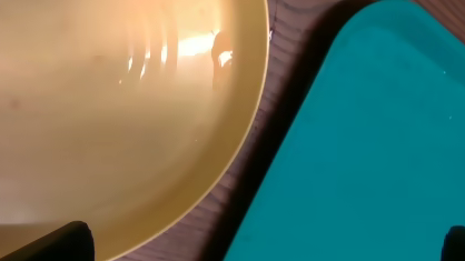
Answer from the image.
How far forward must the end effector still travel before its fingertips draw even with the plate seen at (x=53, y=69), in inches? 2.8 in.
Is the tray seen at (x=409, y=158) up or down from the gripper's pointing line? Down.
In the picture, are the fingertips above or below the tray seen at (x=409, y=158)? Below.
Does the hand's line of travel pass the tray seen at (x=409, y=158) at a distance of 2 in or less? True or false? False.
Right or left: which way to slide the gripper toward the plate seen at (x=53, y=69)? Left.
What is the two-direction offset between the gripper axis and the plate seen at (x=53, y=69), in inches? 3.5 in left and 0.9 in up.
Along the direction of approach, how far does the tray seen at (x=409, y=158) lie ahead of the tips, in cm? 15.0 cm.
